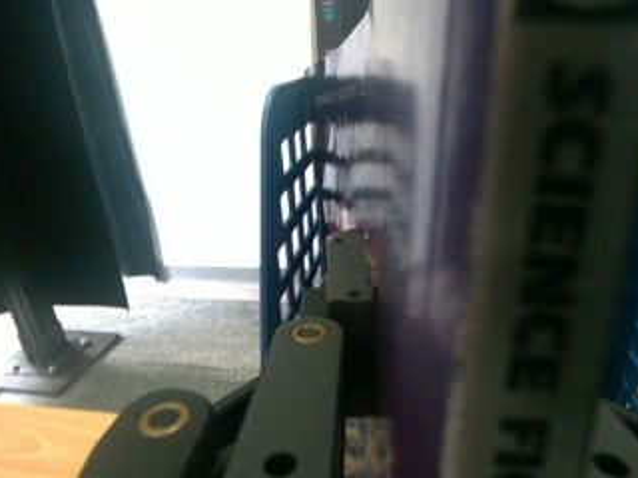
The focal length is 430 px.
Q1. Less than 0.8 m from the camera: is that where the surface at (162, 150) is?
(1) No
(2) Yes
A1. 1

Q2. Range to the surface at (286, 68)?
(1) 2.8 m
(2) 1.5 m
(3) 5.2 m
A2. 2

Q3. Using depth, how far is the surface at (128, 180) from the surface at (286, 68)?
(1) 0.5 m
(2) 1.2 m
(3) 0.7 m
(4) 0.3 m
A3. 3

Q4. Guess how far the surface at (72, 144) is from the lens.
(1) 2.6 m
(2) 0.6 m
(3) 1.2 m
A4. 3

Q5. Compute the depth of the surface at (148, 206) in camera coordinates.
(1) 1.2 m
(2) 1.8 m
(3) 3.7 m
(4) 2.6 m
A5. 2

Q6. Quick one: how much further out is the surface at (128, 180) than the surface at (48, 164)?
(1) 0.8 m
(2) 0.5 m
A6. 2

